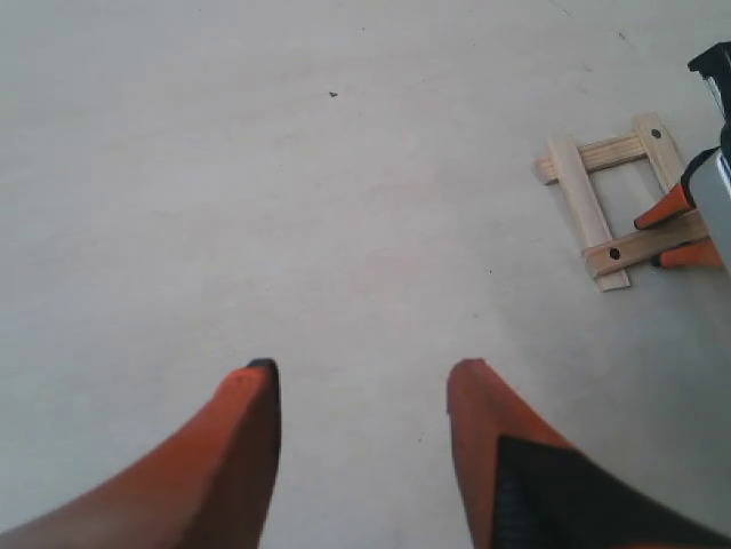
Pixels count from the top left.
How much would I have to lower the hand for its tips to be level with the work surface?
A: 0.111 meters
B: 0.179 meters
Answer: B
